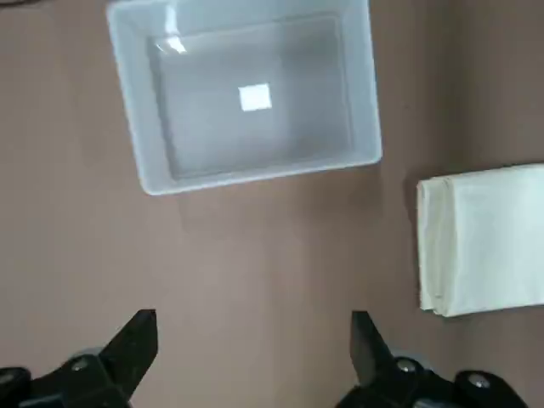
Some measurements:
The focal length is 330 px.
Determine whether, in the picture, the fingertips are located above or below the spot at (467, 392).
above
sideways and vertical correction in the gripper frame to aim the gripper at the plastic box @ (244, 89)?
4.4 cm left; 19.1 cm up
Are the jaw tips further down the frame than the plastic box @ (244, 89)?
yes
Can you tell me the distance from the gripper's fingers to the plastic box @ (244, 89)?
43.8 cm
